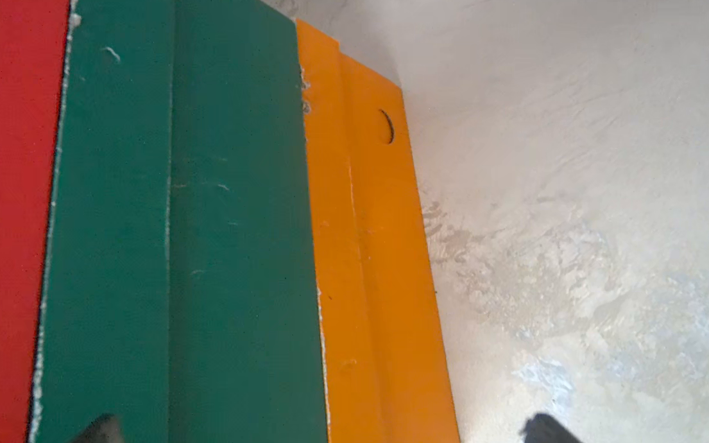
Operator: I'd like the distance from the camera to the green box seen at [181, 251]. In cm, please. Just the number.
Robot: 16.7
Operator: I'd like the distance from the camera to the orange box seen at [375, 284]. In cm, please. Just the number.
Robot: 26.2
Operator: I'd like the distance from the camera to point [668, 77]. In cm, please. Just the number.
Robot: 23.5
Operator: I'd like the distance from the camera to point [659, 426]. In cm, please. Just the number.
Robot: 22.5
Operator: I'd like the distance from the camera to point [4, 376]. In cm, please. Just the number.
Robot: 11.8
